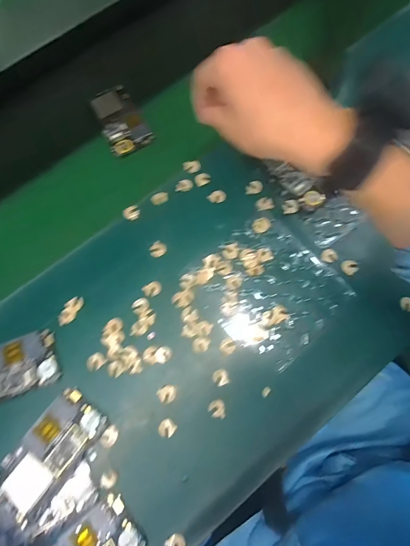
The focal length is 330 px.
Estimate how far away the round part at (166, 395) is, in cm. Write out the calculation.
Opposite edges: (156, 393), (176, 393)
Actual size ≈ 2.3 cm
Size in the image = 176 - 156 = 20 px
Depth = focal length * actual size / size in the image = 330 * 2.3 / 20 = 37.9 cm
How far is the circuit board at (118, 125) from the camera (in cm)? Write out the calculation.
Opposite edges: (104, 91), (137, 150)
Actual size ≈ 10.4 cm
Size in the image = sqrt((137 - 104)^2 + (150 - 91)^2) = 68 px
Depth = focal length * actual size / size in the image = 330 * 10.4 / 68 = 50.5 cm
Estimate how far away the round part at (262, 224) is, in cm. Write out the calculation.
Opposite edges: (251, 225), (271, 225)
Actual size ≈ 2.6 cm
Size in the image = 271 - 251 = 20 px
Depth = focal length * actual size / size in the image = 330 * 2.6 / 20 = 42.9 cm
